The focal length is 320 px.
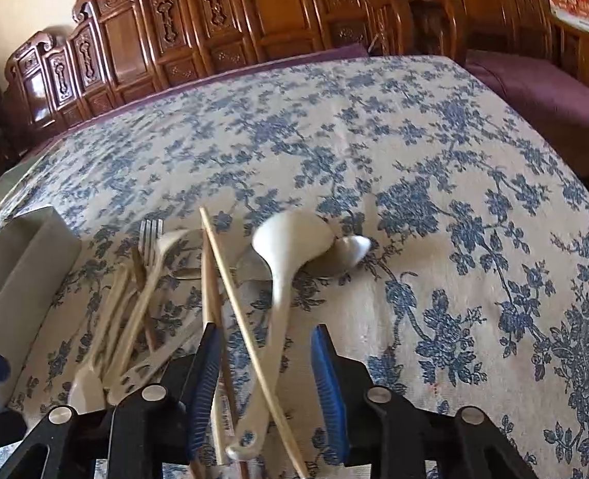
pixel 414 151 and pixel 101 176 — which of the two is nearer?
pixel 414 151

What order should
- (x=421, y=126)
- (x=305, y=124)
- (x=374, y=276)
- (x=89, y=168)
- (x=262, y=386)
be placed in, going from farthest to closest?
(x=89, y=168) → (x=305, y=124) → (x=421, y=126) → (x=374, y=276) → (x=262, y=386)

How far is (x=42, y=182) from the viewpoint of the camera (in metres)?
0.478

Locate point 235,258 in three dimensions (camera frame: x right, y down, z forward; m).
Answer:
(-0.042, 0.014, 0.224)

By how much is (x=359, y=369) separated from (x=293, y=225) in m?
0.123

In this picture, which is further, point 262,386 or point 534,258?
point 534,258

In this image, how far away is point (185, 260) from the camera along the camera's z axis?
0.768 feet

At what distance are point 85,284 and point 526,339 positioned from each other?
33.9cm

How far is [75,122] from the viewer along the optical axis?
4.314ft

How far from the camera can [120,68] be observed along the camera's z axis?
115.7 cm

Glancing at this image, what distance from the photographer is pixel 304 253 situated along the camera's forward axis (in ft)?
0.628

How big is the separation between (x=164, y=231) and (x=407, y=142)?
9.70 inches

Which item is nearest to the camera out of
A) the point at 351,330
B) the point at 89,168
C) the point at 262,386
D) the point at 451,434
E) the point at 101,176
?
the point at 451,434

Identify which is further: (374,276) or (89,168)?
(89,168)

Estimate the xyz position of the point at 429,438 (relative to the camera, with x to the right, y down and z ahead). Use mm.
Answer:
(35, 49, 63)

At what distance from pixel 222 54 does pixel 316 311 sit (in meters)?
1.254

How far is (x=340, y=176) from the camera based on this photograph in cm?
27.2

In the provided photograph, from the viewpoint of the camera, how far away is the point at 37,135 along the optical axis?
1.369 meters

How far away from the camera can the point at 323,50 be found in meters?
1.064

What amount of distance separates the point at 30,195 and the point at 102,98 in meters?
1.087

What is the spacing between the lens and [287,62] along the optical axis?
100.4 centimetres

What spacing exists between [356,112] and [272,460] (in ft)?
1.193

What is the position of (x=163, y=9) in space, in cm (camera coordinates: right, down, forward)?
(-52.2, -99.1, 100.1)
